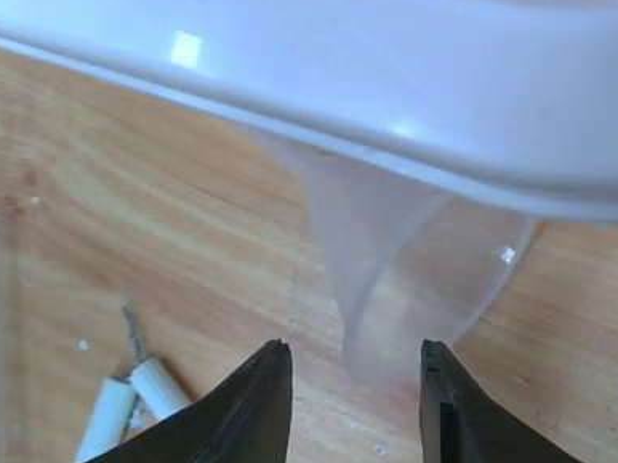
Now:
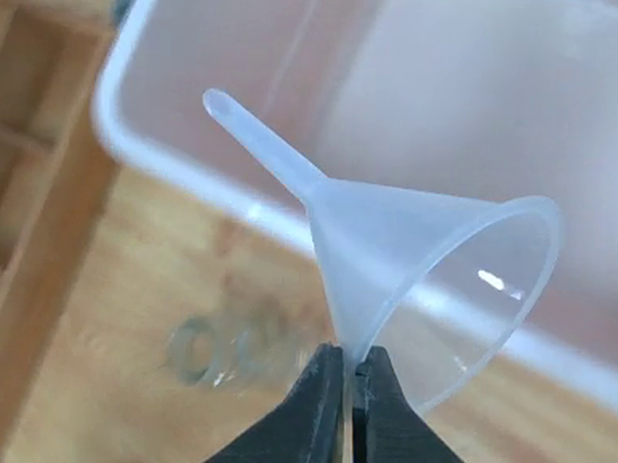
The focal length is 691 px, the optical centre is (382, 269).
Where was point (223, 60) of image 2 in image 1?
out of view
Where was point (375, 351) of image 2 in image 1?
on the gripper
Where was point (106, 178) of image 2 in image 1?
out of view
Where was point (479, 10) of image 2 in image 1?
out of view
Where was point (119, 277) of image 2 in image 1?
out of view
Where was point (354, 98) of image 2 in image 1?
out of view
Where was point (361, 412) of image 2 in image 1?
on the gripper
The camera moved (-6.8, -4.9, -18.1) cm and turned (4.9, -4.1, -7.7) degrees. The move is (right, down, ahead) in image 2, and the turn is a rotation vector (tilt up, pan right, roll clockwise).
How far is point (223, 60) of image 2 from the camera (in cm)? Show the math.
Same point in image 1: out of view, so can't triangulate
Estimated depth ≈ 35.5 cm
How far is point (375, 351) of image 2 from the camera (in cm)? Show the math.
Same point in image 1: it moves with the camera, so can't triangulate
Estimated depth ≈ 13.5 cm
